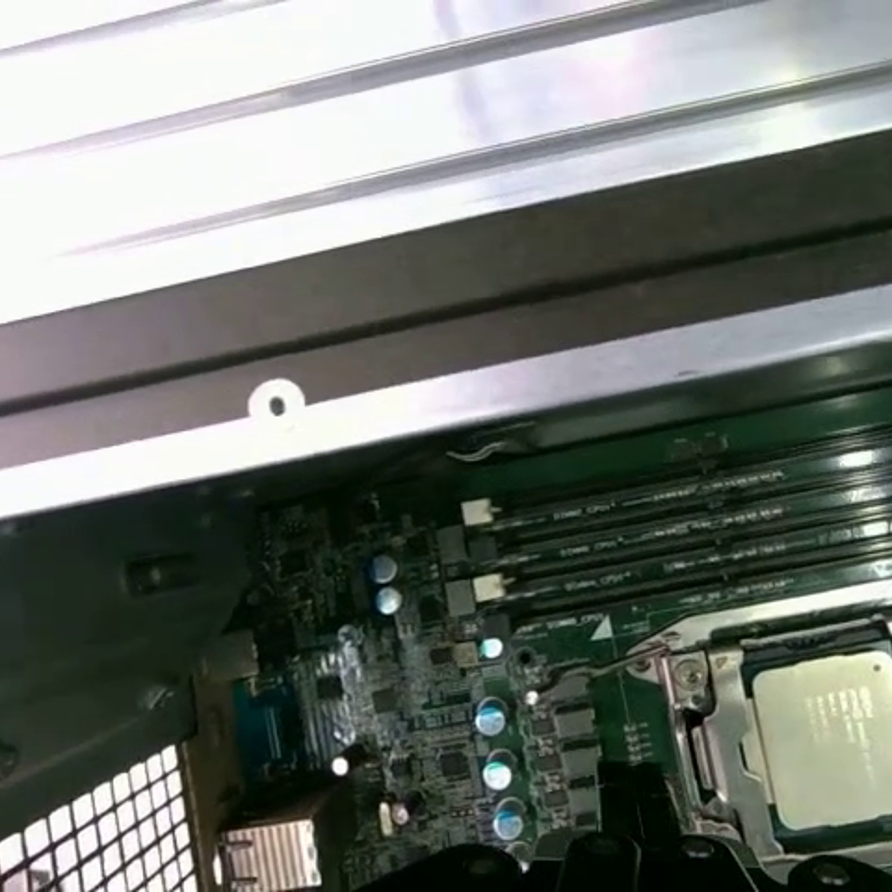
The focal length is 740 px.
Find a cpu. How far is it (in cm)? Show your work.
Pixel: (840, 742)
Opposite edges: (827, 656), (860, 822)
Size in pixels = √((860 - 827)² + (822 - 656)²) = 169 px
Actual size ≈ 4.4 cm
Distance = focal length × actual size / size in pixels = 740 × 4.4 / 169 = 19.3 cm
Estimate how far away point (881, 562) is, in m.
0.204
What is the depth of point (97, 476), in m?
0.070
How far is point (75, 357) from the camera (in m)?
0.070
